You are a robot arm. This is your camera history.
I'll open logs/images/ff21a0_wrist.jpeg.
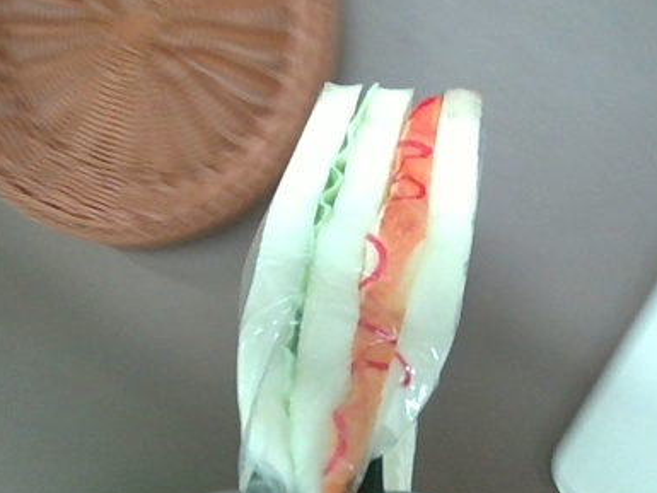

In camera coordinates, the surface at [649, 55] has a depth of 0.421 m.
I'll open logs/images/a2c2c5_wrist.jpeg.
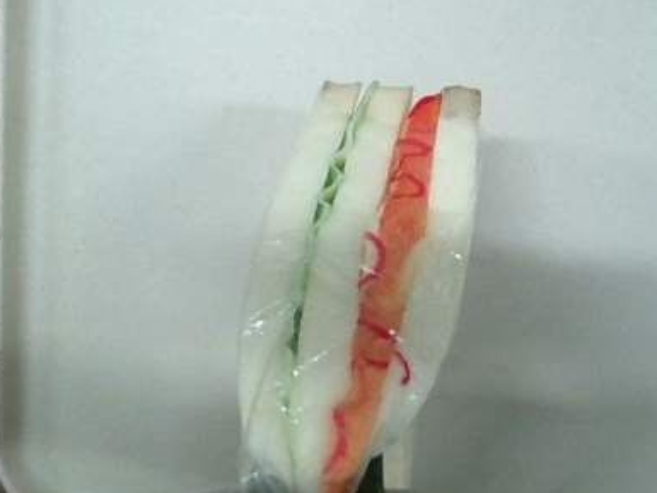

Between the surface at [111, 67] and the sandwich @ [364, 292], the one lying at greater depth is the surface at [111, 67].
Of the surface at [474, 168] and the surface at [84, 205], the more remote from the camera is the surface at [84, 205].
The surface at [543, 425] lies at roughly 0.262 m from the camera.
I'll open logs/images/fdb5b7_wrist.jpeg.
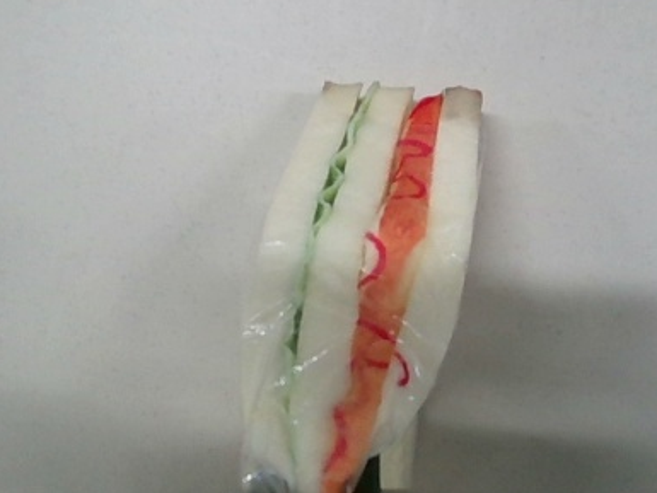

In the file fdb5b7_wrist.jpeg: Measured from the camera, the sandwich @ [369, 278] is 0.135 m away.
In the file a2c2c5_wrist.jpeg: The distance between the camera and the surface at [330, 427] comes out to 0.125 m.
